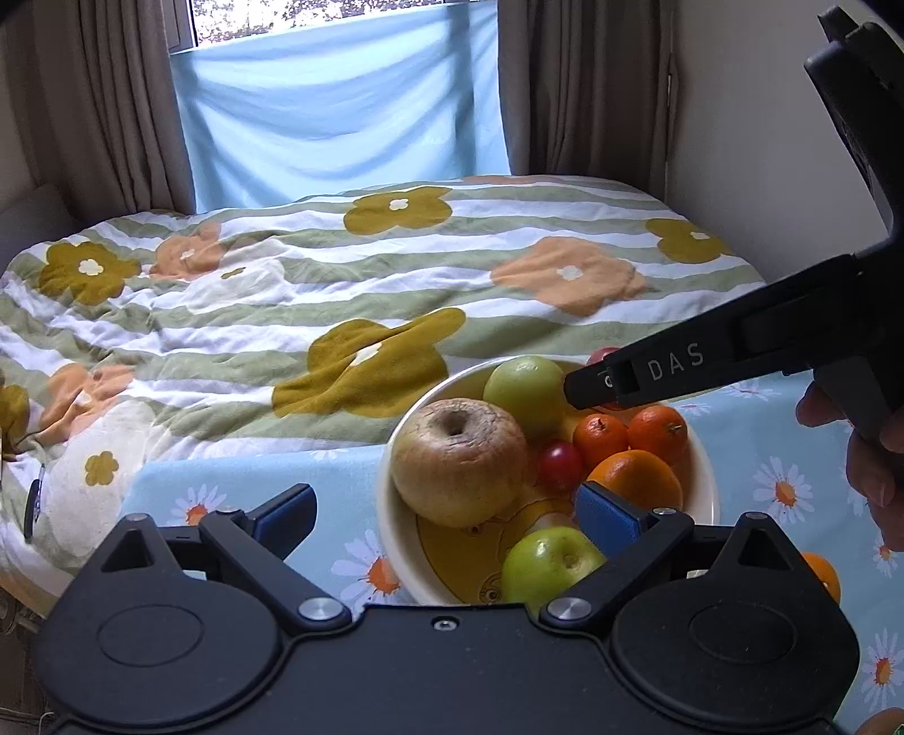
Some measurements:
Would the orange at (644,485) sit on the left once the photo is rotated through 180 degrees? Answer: yes
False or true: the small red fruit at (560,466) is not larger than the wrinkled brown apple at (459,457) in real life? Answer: true
